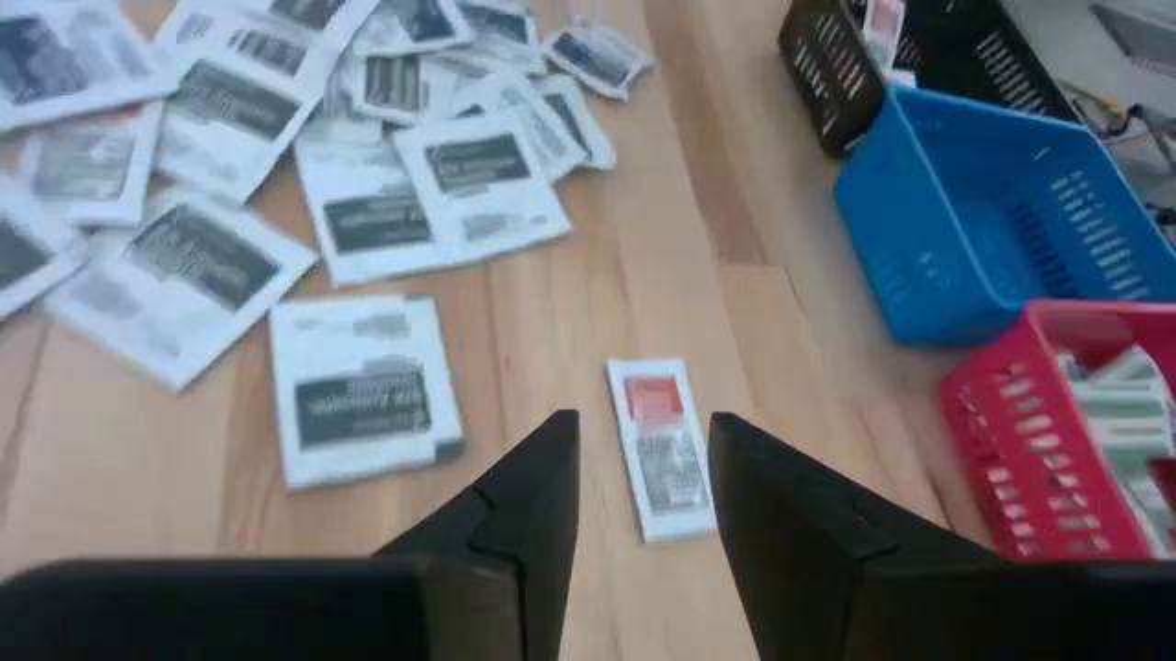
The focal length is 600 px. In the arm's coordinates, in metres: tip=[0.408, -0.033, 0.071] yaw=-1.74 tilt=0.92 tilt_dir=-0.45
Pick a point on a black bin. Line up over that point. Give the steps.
Black bin: pixel (903, 54)
Going straight down, the gripper lands at: (526, 525)
Gap right in the image ≈ 0.228 m
Gap up in the image ≈ 0.306 m
Image right, in the arm's axes = (cos(yaw), sin(yaw)) = (cos(-1.74), sin(-1.74)) = (-0.168, -0.986)
Image up, in the arm's axes = (-sin(yaw), cos(yaw)) = (0.986, -0.168)
Move = gap right · image right + gap up · image up = 0.228 · (-0.168, -0.986) + 0.306 · (0.986, -0.168) = (0.263, -0.276) m
Goal = tip + move = (0.408, -0.033) + (0.263, -0.276) = (0.671, -0.309) m
Distance to move = √(0.263² + (-0.276)²) = 0.381 m
Already lined up (within 0.02 m)? 0.381 ≥ 0.02, so no
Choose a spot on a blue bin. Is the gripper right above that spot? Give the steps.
Blue bin: pixel (995, 210)
Going straight down, the gripper lands at: (526, 525)
Gap right in the image ≈ 0.269 m
Gap up in the image ≈ 0.195 m
Image right, in the arm's axes = (cos(yaw), sin(yaw)) = (cos(-1.74), sin(-1.74)) = (-0.168, -0.986)
Image up, in the arm's axes = (-sin(yaw), cos(yaw)) = (0.986, -0.168)
Move = gap right · image right + gap up · image up = 0.269 · (-0.168, -0.986) + 0.195 · (0.986, -0.168) = (0.147, -0.298) m
Goal = tip + move = (0.408, -0.033) + (0.147, -0.298) = (0.555, -0.331) m
Distance to move = √(0.147² + (-0.298)²) = 0.332 m
Lined up (within 0.02 m)? 0.332 ≥ 0.02, so no
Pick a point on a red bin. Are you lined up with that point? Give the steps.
Red bin: pixel (1085, 432)
Going straight down, the gripper lands at: (526, 525)
Gap right in the image ≈ 0.179 m
Gap up in the image ≈ 0.032 m
Image right, in the arm's axes = (cos(yaw), sin(yaw)) = (cos(-1.74), sin(-1.74)) = (-0.168, -0.986)
Image up, in the arm's axes = (-sin(yaw), cos(yaw)) = (0.986, -0.168)
Move = gap right · image right + gap up · image up = 0.179 · (-0.168, -0.986) + 0.032 · (0.986, -0.168) = (0.001, -0.182) m
Goal = tip + move = (0.408, -0.033) + (0.001, -0.182) = (0.409, -0.215) m
Distance to move = √(0.001² + (-0.182)²) = 0.182 m
Lined up (within 0.02 m)? 0.182 ≥ 0.02, so no
